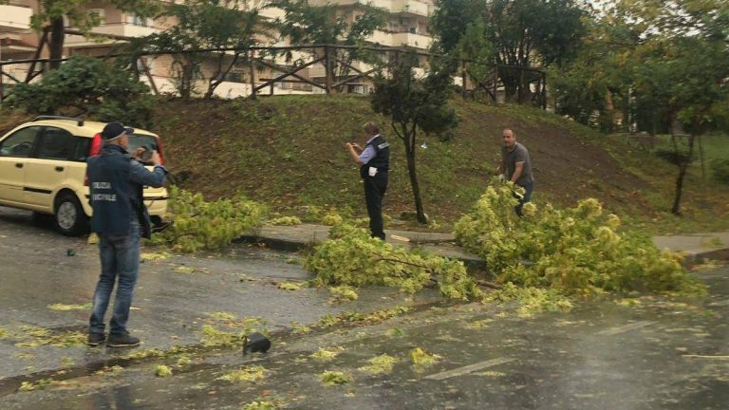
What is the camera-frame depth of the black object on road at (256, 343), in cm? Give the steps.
Edge pixels: (242, 343), (271, 343)
Actual size parallel to the image plane: about 24.0 cm
Size in the image = 271 - 242 = 29 px
Focal length: about 890 px
Distance from the camera = focal length * actual size / size in the image = 890 * 24.0 / 29 = 736.6 cm
